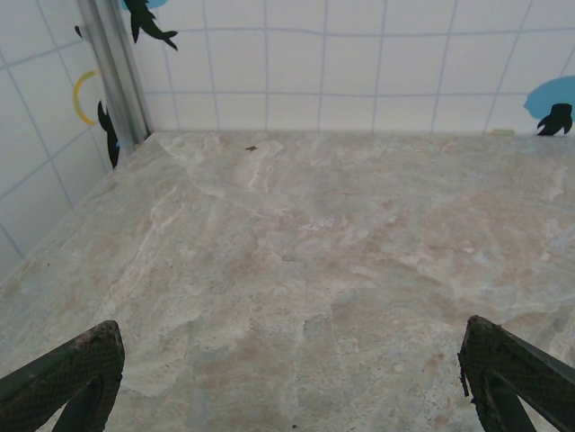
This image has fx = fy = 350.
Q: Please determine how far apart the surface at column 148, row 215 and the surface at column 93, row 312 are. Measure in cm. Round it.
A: About 11 centimeters apart.
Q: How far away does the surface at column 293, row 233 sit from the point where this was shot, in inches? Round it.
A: 12 inches.
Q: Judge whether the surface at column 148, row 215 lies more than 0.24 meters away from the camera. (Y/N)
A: Y.
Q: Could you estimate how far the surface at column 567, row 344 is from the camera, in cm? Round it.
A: Approximately 21 centimeters.
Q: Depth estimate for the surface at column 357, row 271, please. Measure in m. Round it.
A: Its depth is about 0.26 meters.
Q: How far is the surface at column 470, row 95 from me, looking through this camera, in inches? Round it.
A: 18 inches or so.
